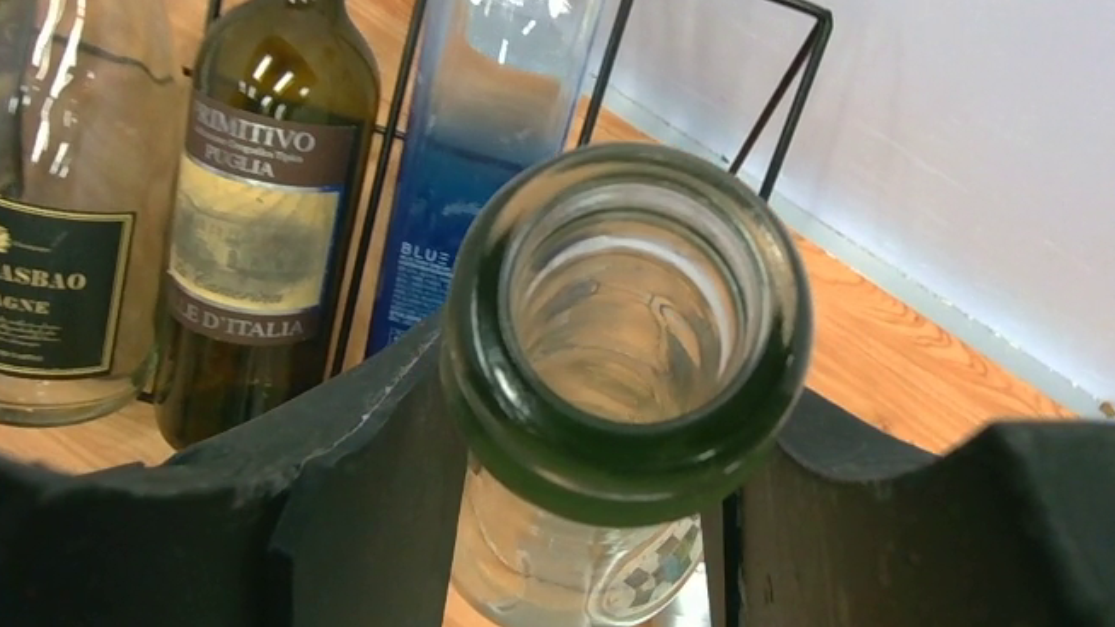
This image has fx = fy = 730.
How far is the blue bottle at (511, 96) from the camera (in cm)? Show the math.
True size ≈ 6.0 cm
Endpoints: (416, 71), (572, 113)
Apparent size = √((572 − 416)² + (113 − 71)²) = 162 px
Depth = focal length × true size / apparent size = 730 × 6.0 / 162 = 27.0 cm
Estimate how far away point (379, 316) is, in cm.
30.9
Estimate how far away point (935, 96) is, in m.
0.41
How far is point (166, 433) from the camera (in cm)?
34.3
